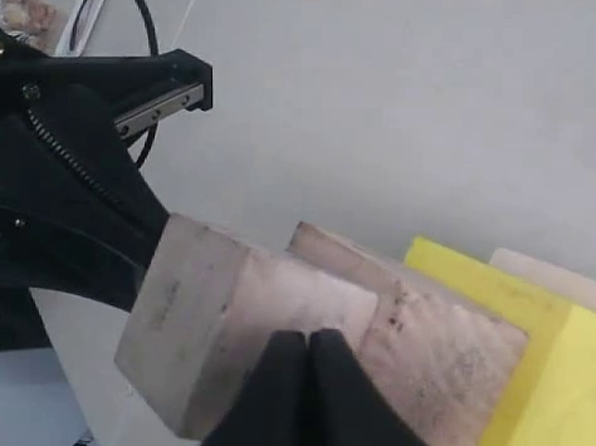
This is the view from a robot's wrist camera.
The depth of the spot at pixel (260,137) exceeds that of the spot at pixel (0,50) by thirteen inches.
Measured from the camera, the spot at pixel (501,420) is six inches away.
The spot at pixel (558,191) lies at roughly thirteen inches from the camera.
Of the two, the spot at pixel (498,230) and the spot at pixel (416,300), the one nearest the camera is the spot at pixel (416,300).
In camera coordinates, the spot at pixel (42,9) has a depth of fifty-three inches.
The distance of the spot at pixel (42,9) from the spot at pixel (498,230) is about fifty-one inches.
